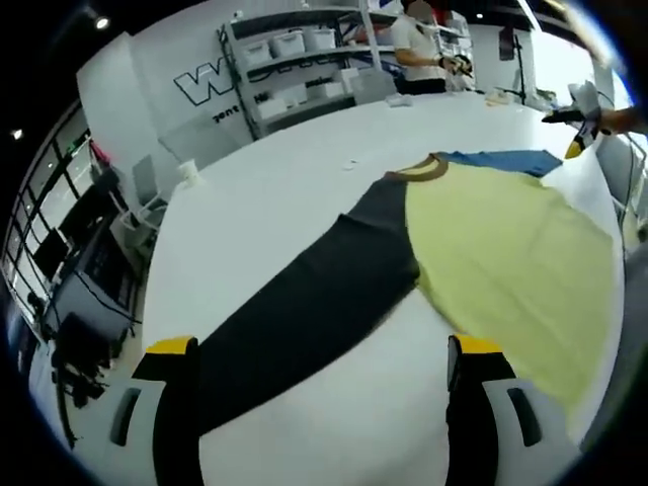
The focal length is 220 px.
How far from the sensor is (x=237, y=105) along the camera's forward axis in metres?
1.903

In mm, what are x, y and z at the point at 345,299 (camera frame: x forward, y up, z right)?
(202, -55, 17)

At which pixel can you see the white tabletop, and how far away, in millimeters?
(284, 193), 393 millimeters

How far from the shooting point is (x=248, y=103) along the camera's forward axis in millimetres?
1949

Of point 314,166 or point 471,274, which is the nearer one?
point 471,274

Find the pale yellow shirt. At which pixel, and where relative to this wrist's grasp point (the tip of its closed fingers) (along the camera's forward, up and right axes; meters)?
(512, 253), offset (0.058, 0.037, 0.218)

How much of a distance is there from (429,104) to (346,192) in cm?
86.8

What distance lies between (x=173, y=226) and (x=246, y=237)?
11.30 inches

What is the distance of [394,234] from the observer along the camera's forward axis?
0.249 meters

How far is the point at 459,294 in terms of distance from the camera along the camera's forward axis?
0.567ft

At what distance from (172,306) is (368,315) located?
27.5 centimetres

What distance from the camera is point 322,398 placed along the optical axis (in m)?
0.142

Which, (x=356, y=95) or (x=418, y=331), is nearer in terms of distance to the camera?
(x=418, y=331)

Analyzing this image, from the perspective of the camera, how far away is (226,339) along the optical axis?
0.196 metres

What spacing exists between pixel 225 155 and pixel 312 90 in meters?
1.683

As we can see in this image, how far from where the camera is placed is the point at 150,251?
1.547 m

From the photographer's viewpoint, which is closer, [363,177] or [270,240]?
[270,240]

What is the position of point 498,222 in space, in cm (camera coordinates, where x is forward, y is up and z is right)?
(22.0, 2.7, 22.7)

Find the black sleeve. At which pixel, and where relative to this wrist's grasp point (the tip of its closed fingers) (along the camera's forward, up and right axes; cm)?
(304, 304), offset (8.5, -1.1, -2.1)

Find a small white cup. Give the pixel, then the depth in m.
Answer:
(188,172), 0.605 m

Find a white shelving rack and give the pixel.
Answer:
[294,60]

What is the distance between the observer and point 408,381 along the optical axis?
5.38 inches
